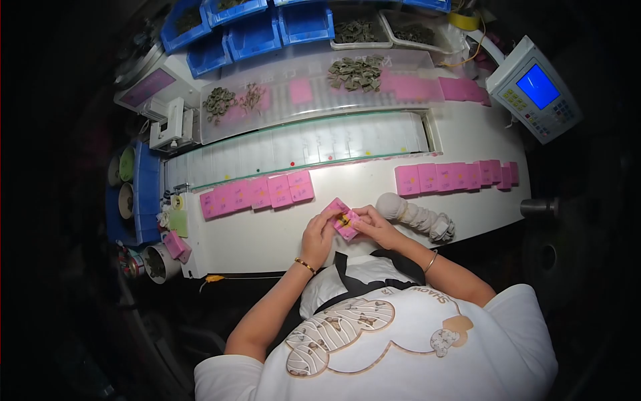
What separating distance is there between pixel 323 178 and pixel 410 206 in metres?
0.225

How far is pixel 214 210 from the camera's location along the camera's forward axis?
0.502 meters

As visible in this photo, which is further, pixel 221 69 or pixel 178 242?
pixel 221 69

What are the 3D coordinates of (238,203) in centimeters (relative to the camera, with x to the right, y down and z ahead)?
(-21.6, 0.7, 49.7)

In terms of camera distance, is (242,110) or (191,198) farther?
(191,198)

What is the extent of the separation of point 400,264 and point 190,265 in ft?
1.888

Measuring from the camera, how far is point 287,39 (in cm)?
36.3

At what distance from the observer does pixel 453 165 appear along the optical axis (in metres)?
0.465

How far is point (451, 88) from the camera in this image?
0.474 m

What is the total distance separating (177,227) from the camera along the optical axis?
489 mm

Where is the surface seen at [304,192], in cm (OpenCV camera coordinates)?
(-4.3, -2.1, 48.7)

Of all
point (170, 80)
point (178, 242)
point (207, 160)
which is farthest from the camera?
point (207, 160)

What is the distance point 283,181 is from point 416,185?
327 millimetres

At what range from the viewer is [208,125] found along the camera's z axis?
0.431 m

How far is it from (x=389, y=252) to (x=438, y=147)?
0.347 metres

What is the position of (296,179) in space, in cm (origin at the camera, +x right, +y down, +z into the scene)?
(-6.2, -5.2, 48.7)

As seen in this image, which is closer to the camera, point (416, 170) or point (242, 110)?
point (242, 110)

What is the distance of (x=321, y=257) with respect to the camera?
1.365ft

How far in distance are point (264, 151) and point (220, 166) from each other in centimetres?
14.2

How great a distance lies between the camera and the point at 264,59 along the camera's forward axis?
0.524m

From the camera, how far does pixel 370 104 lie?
0.515m

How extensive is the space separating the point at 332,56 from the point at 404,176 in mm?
348

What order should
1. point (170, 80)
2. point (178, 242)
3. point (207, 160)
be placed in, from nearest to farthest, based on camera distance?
point (170, 80) < point (178, 242) < point (207, 160)
